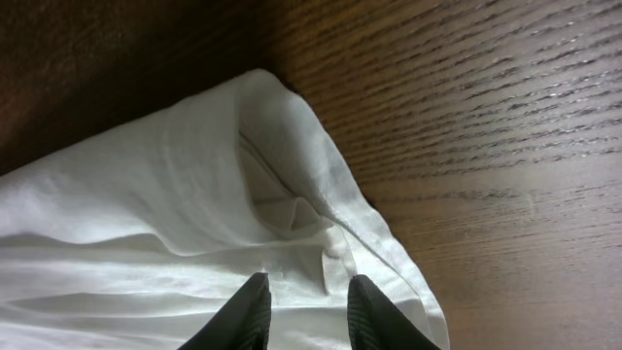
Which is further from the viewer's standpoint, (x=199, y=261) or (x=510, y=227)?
(x=199, y=261)

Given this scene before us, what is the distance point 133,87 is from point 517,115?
4.16 inches

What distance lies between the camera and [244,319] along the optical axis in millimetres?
72

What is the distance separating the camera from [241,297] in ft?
0.251

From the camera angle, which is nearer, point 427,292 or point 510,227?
point 510,227

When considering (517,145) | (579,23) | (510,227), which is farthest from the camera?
(510,227)

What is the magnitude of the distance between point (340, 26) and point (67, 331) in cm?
24.1

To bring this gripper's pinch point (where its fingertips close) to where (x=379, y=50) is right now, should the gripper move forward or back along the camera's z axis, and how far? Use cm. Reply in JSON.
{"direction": "back", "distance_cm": 2.1}

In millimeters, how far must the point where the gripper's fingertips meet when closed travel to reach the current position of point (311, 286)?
33

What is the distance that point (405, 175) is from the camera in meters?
0.099

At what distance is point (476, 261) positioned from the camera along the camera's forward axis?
124 mm

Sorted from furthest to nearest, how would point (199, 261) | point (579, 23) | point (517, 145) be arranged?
point (199, 261) → point (517, 145) → point (579, 23)

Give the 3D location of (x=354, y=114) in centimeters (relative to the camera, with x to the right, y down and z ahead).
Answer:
(1.3, -1.6, 8.6)

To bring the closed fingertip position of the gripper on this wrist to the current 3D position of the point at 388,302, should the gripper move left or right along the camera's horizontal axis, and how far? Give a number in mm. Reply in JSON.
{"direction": "right", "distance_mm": 19}

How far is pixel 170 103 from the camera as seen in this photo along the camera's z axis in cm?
9.4

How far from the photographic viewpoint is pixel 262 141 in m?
0.094

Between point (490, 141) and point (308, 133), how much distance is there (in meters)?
0.050

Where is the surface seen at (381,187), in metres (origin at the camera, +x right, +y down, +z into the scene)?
(0.024, 0.004, 0.104)

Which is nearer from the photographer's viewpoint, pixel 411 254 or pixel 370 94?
pixel 370 94

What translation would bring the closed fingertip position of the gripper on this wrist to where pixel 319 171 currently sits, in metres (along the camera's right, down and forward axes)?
(0.004, -0.036, 0.003)

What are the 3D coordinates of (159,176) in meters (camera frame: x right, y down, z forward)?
(-0.043, 0.001, 0.091)

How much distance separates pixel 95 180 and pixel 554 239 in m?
0.154

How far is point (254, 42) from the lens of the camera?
77 mm

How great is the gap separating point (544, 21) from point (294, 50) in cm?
5.3

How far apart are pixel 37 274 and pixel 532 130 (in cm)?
20.8

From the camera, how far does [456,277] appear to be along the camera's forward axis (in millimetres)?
134

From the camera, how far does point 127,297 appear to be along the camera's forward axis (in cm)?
16.4
